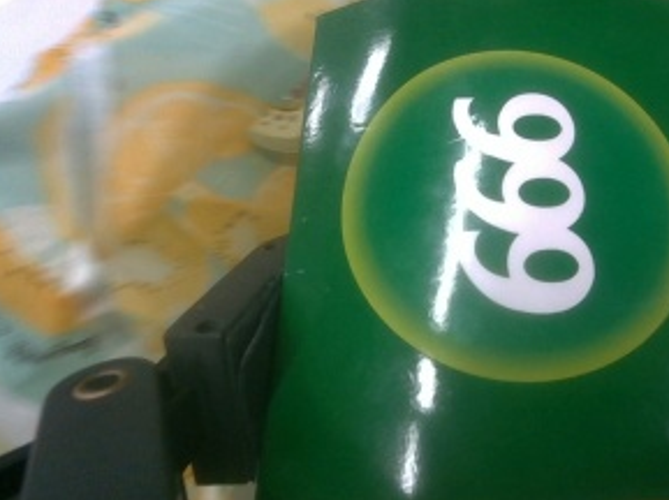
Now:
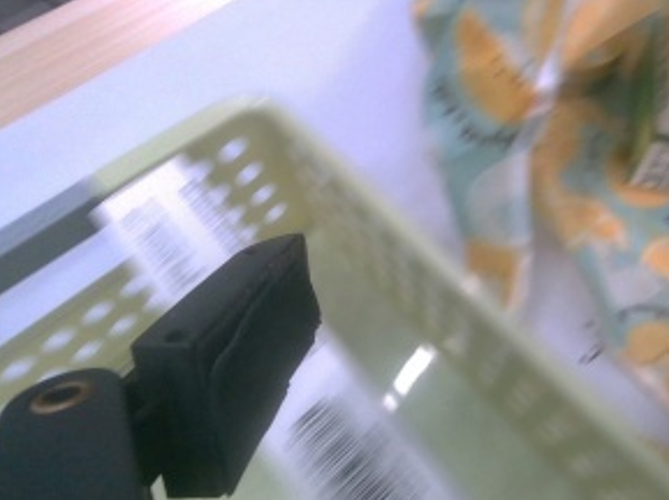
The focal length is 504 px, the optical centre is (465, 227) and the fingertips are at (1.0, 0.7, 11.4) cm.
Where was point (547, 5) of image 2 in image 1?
[77, 149]
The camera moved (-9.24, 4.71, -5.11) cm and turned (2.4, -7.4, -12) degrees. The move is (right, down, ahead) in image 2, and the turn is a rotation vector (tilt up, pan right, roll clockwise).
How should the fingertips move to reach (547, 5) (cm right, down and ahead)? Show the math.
In image 1: (77, 149)
Lens distortion: small
Corrected for the turn = (77, 149) rotated by (-2.4, 7.4, 12) degrees = (194, 110)
Disparity in x = 194 − 547 = -353 px
Pixels from centre = 194 − 465 = -271 px
Depth = (focal length × move right − pixels from centre × move ahead) ÷ disparity = (504 × (-9.24) − (-271) × (-5.11)) ÷ (-353) = (-4656.96 − 1384.81) ÷ (-353) = -6041.77 ÷ (-353) = 17.1 cm
Right of the camera = (x − centre x) × depth ÷ focal length = (547 − 465) × 17.1 ÷ 504 = 2.8 cm
Down from the camera = (y − centre y) × depth ÷ focal length = (5 − 227) × 17.1 ÷ 504 = -7.5 cm
Offset = (right, down, depth) − fingertips = (2.8, -7.5, 17.1) − (1.0, 0.7, 11.4) = (1.8, -8.2, 5.7) cm
Between the fingers? no
